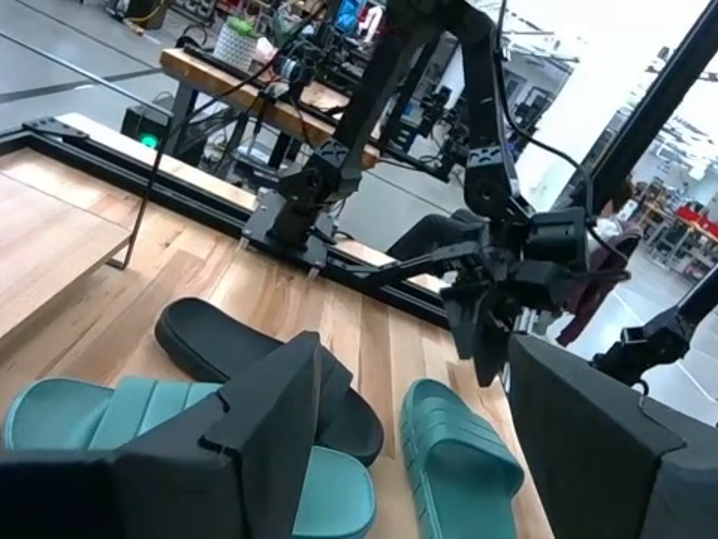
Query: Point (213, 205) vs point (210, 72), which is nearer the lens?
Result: point (213, 205)
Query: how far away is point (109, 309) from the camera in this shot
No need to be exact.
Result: 48 cm
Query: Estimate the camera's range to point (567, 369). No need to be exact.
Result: 8 cm
